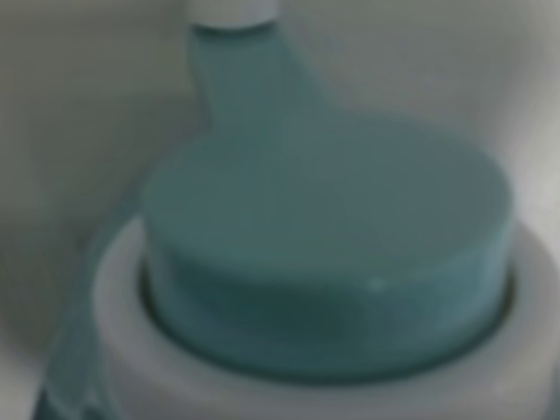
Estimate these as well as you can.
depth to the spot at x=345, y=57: 106 millimetres
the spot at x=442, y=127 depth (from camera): 112 millimetres
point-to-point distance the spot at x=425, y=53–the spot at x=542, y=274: 42 millimetres
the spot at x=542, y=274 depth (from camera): 126 millimetres
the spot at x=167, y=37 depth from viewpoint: 104 millimetres
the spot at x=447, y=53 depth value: 107 millimetres
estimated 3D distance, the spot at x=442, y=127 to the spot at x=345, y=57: 18 millimetres
